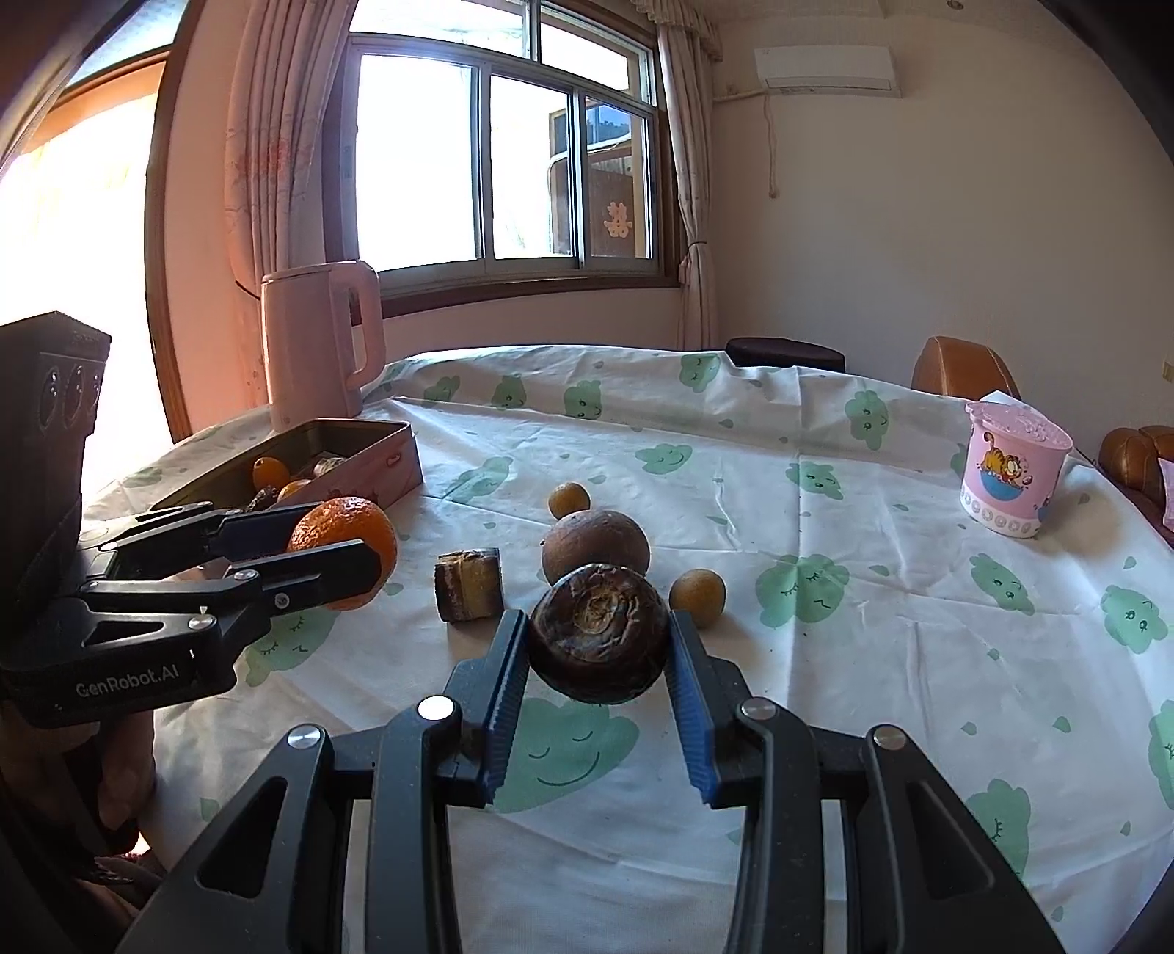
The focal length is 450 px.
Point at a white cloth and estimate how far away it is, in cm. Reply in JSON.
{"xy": [617, 846], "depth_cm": 11.0}
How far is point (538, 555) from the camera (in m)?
0.253
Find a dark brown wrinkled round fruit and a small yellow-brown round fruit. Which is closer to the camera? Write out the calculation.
Dark brown wrinkled round fruit: pixel (596, 643), depth ≈ 10.4 cm
Small yellow-brown round fruit: pixel (698, 591), depth ≈ 19.0 cm
Compare the depths: 10.4 < 19.0
Closer: dark brown wrinkled round fruit
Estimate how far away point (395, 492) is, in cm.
31.6
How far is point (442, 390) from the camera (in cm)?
52.2
